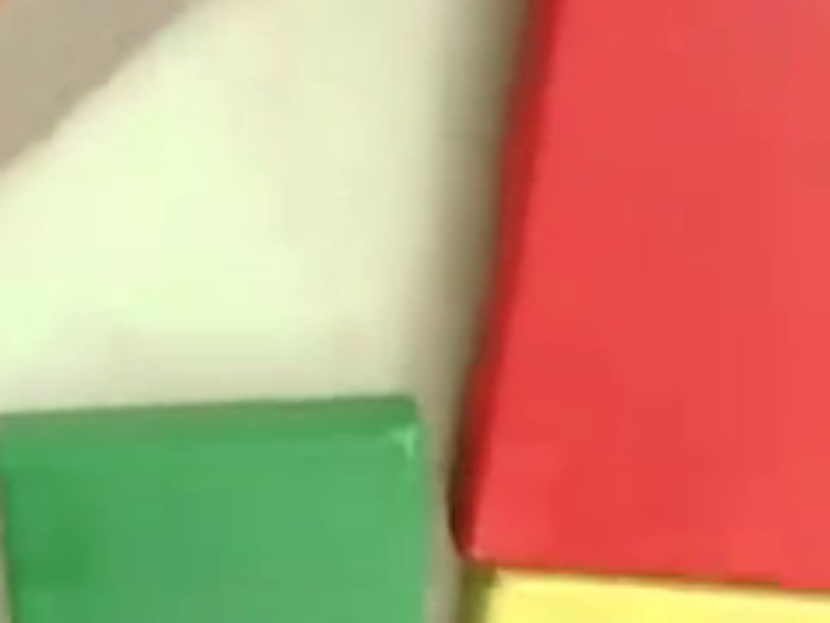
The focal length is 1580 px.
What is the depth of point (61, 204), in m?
0.128
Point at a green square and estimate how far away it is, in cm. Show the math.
Location: (215, 561)
Edge pixels: (13, 602), (426, 585)
Size in the image = sqrt((426 - 13)**2 + (602 - 585)**2) = 413 px
Physical size ~ 3.5 cm
Distance from the camera = focal length * physical size / size in the image = 1580 * 3.5 / 413 = 13.4 cm
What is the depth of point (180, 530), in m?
0.132
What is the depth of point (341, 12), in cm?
12.2
